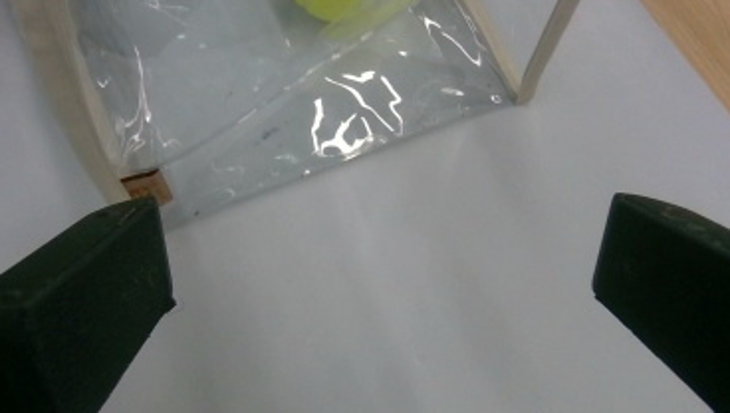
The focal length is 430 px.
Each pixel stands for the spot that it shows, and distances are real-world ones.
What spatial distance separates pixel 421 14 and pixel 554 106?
10.4 cm

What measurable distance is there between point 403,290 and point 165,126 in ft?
0.571

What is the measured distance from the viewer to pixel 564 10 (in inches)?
8.60

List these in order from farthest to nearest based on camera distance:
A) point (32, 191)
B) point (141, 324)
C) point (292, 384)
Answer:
point (32, 191)
point (292, 384)
point (141, 324)

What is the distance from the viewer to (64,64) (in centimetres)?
12.2

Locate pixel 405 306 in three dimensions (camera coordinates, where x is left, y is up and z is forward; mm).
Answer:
(-22, -55, 237)

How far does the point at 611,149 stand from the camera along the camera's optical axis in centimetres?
26.9

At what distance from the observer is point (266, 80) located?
27.2cm

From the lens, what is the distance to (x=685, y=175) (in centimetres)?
26.6

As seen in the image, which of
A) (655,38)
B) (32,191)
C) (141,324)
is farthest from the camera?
(655,38)

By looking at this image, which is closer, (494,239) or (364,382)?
(364,382)

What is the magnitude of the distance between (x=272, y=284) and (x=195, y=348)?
0.052 m

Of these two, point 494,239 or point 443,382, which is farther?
point 494,239

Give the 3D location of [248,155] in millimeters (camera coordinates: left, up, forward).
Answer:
(69, 30, 256)

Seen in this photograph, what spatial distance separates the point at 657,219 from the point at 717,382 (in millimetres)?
27

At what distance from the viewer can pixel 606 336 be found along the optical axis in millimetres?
238

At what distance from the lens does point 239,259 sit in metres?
0.240

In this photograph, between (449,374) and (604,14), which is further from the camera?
(604,14)

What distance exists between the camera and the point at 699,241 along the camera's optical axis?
0.230 feet

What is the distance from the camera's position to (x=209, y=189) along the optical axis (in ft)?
0.815

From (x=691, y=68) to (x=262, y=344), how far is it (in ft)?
1.044

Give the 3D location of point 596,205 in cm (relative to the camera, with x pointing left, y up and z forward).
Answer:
(-13.6, 0.0, 25.8)

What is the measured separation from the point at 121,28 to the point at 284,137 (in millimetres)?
139
